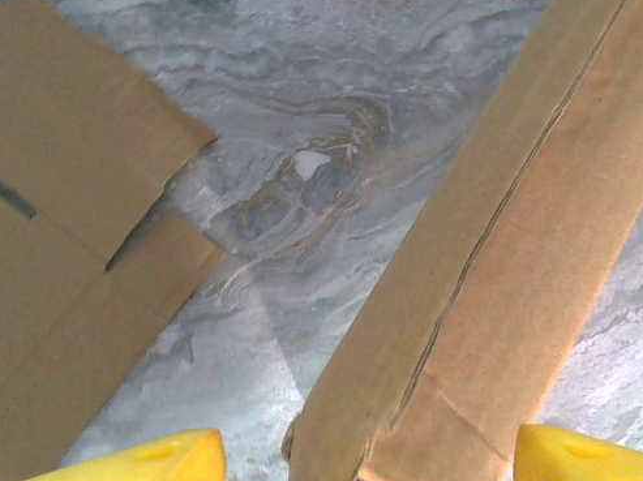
**Question:** How far should the hand move laterally to line up with the cardboard seen at (x=450, y=356)? Round it.
**Answer:** 2 centimetres to the right.

**Question:** what's the forward distance to the cardboard seen at (x=450, y=356) from the fingertips along the gripper's pointing direction
Round it.
**Answer:** Roughly 3 centimetres.

